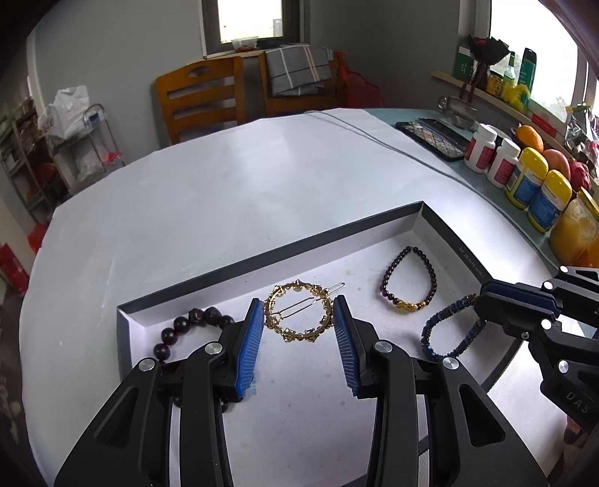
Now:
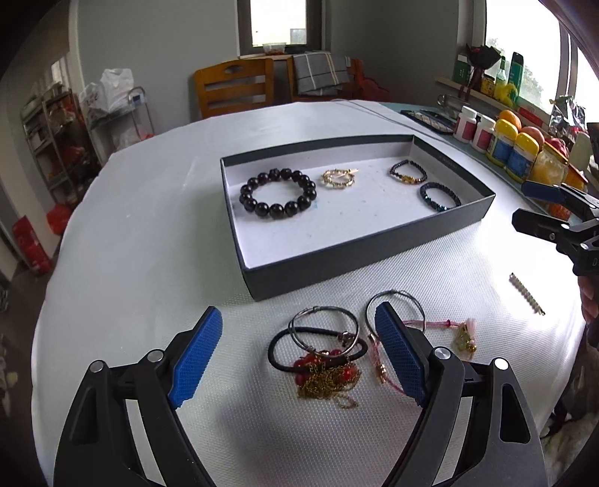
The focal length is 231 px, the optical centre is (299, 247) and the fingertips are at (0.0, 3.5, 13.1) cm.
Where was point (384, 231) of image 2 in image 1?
out of view
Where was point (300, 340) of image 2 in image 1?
out of view
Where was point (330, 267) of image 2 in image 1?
out of view
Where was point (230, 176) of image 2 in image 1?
[139, 317]
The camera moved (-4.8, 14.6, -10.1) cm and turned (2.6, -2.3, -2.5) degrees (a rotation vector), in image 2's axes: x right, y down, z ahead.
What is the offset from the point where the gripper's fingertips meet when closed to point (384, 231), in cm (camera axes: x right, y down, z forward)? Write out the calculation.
Match in image 1: out of view, so can't triangulate
Depth ≈ 15.6 cm
Right of the camera ≈ 6.0 cm
Down from the camera ≈ -1.1 cm
Offset = (right, down, depth) - fingertips = (6.0, -1.1, 15.6) - (0.0, 3.5, 13.1) = (6.0, -4.6, 2.5) cm
Is that point where the fingertips would close? no
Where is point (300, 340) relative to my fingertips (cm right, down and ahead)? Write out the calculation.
Match in image 1: out of view, so can't triangulate
Depth ≈ 13.8 cm
Right of the camera ≈ 0.1 cm
Down from the camera ≈ 5.9 cm
Offset = (right, down, depth) - fingertips = (0.1, 5.9, 13.8) - (0.0, 3.5, 13.1) = (0.1, 2.4, 0.7) cm
Is that point where the fingertips would close? no
